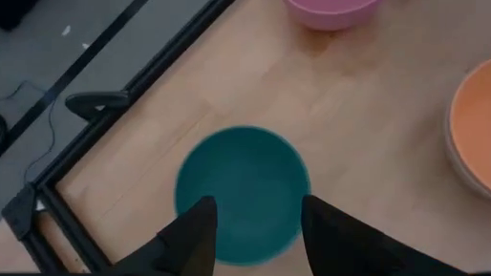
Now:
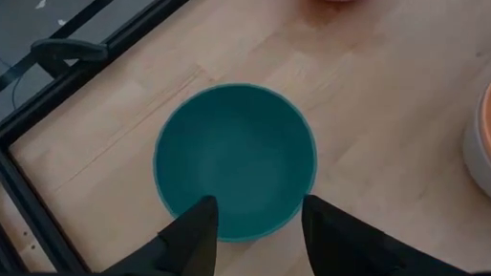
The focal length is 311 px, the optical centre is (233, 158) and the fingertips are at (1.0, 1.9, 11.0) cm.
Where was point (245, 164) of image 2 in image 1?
[253, 192]
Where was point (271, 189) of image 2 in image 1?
[276, 214]
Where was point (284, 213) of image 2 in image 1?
[287, 236]
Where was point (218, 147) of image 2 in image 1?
[229, 178]
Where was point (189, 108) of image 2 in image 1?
[200, 150]
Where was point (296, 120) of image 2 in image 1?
[292, 156]
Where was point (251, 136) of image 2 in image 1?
[257, 167]
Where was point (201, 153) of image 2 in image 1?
[214, 185]
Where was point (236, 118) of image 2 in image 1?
[242, 153]
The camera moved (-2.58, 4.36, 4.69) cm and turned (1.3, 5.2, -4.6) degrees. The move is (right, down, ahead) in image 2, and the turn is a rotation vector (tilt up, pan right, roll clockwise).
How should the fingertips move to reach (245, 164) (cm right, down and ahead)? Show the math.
Same point in image 1: (253, 192)
Lens distortion: small
With the camera's turn undone = (253, 192) rotated by (-1.3, -5.2, 4.6) degrees = (222, 199)
Parallax in y = 199 − 164 = 35 px
Pixels from centre = 199 − 158 = 41 px
Depth = (focal length × move down − pixels from centre × move ahead) ÷ parallax = (311 × 4.36 − 41 × 4.69) ÷ 35 = (1355.96 − 192.29) ÷ 35 = 1163.67 ÷ 35 = 33.2 cm
Right of the camera = (x − centre x) × depth ÷ focal length = (245 − 233) × 33.2 ÷ 311 = 1.3 cm
Down from the camera = (y − centre y) × depth ÷ focal length = (164 − 158) × 33.2 ÷ 311 = 0.6 cm
Offset = (right, down, depth) − fingertips = (1.3, 0.6, 33.2) − (1.0, 1.9, 11.0) = (0.3, -1.3, 22.2) cm
Is that point where the fingertips would close? no
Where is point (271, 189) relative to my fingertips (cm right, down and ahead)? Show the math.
Same point in image 1: (276, 214)
Lens distortion: small
With the camera's turn undone = (276, 214) rotated by (-1.3, -5.2, 4.6) degrees = (243, 223)
Parallax in y = 223 − 189 = 34 px
Pixels from centre = 223 − 158 = 65 px
Depth = (focal length × move down − pixels from centre × move ahead) ÷ parallax = (311 × 4.36 − 65 × 4.69) ÷ 34 = (1355.96 − 304.85) ÷ 34 = 1051.11 ÷ 34 = 30.9 cm
Right of the camera = (x − centre x) × depth ÷ focal length = (271 − 233) × 30.9 ÷ 311 = 3.8 cm
Down from the camera = (y − centre y) × depth ÷ focal length = (189 − 158) × 30.9 ÷ 311 = 3.1 cm
Offset = (right, down, depth) − fingertips = (3.8, 3.1, 30.9) − (1.0, 1.9, 11.0) = (2.8, 1.2, 19.9) cm
Is that point where the fingertips would close? no
